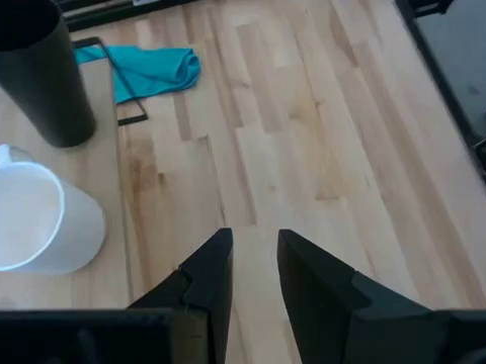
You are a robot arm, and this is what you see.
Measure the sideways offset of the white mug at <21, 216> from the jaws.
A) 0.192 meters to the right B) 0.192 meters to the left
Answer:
B) 0.192 meters to the left
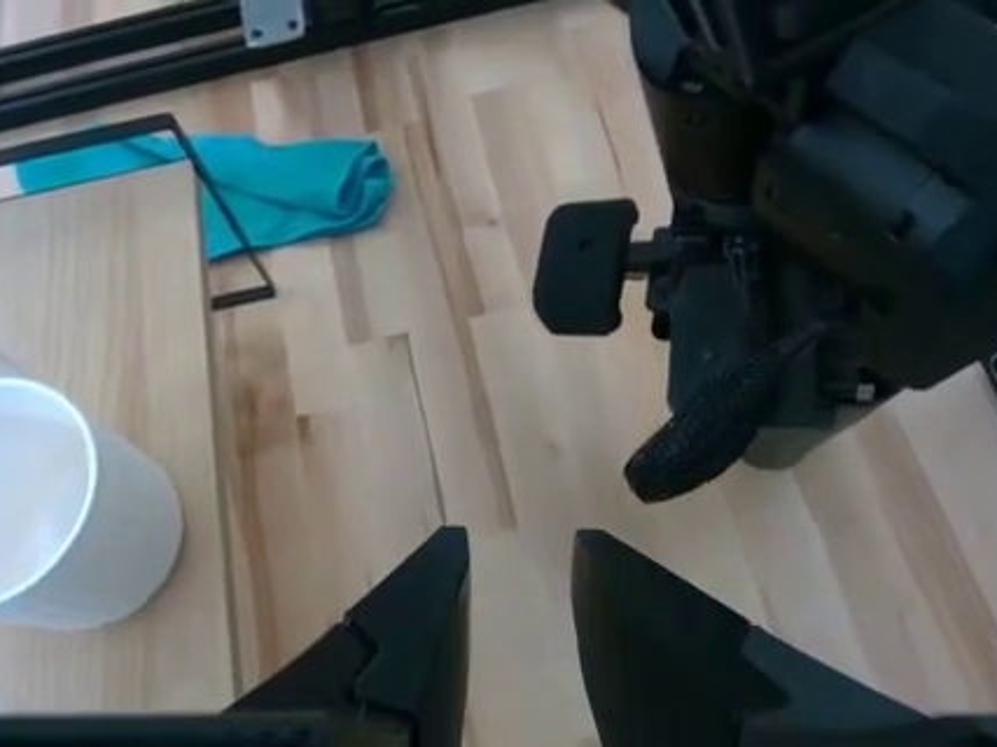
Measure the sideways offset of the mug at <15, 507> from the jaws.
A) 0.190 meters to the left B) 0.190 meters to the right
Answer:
A) 0.190 meters to the left
